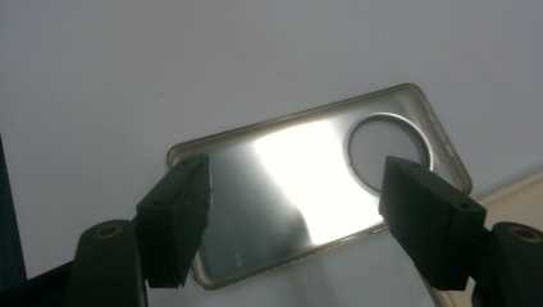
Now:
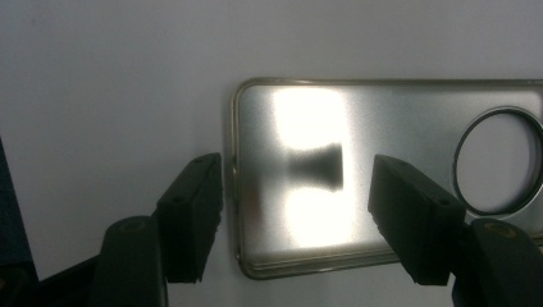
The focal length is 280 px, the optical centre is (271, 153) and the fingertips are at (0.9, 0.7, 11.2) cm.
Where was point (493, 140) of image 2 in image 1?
[375, 140]
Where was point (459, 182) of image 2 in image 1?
[363, 176]
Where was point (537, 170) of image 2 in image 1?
[424, 152]
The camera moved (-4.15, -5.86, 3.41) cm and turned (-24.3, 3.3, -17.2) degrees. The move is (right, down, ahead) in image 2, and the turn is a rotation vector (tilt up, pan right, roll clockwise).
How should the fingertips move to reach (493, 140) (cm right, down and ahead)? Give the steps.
Match in image 1: (375, 140)
Lens distortion: small
With the camera's turn undone = (375, 140) rotated by (24.3, -3.3, 17.2) degrees = (383, 48)
Shift in x = 383 − 493 = -110 px
Pixels from centre = 383 − 271 = 112 px
Depth = (focal length × move right − pixels from centre × move ahead) ÷ shift = (280 × (-4.15) − 112 × 3.41) ÷ (-110) = (-1162 − 381.92) ÷ (-110) = -1543.92 ÷ (-110) = 14.0 cm
Right of the camera ≈ 11.3 cm
Down from the camera ≈ -0.7 cm
From the fingertips = (right, down, depth) − fingertips = (11.3, -0.7, 14.0) − (0.9, 0.7, 11.2) = (10.4, -1.4, 2.8) cm
Between the fingers? no
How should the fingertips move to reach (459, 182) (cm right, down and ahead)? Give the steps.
Match in image 1: (363, 176)
Lens distortion: small
With the camera's turn undone = (363, 176) rotated by (24.3, -3.3, 17.2) degrees = (356, 81)
Shift in x = 356 − 459 = -103 px
Pixels from centre = 356 − 271 = 85 px
Depth = (focal length × move right − pixels from centre × move ahead) ÷ shift = (280 × (-4.15) − 85 × 3.41) ÷ (-103) = (-1162 − 289.85) ÷ (-103) = -1451.85 ÷ (-103) = 14.1 cm
Right of the camera = (x − centre x) × depth ÷ focal length = (459 − 271) × 14.1 ÷ 280 = 9.5 cm
Down from the camera = (y − centre y) × depth ÷ focal length = (182 − 153) × 14.1 ÷ 280 = 1.5 cm
From the fingertips = (right, down, depth) − fingertips = (9.5, 1.5, 14.1) − (0.9, 0.7, 11.2) = (8.6, 0.8, 2.9) cm
Between the fingers? no
